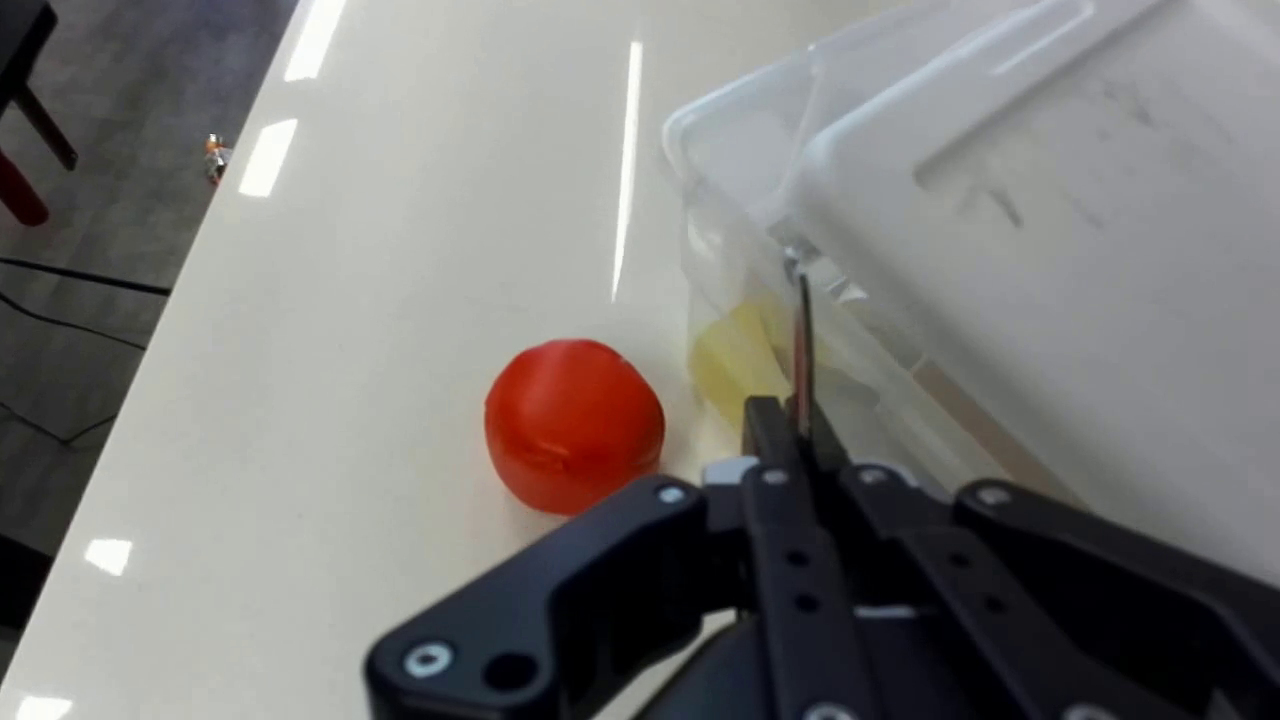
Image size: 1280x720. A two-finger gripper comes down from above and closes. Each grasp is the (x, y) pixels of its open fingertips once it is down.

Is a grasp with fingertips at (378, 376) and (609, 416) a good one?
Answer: No

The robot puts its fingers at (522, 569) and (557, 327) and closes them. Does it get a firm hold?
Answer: Yes

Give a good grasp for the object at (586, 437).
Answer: [[456, 425], [687, 454]]

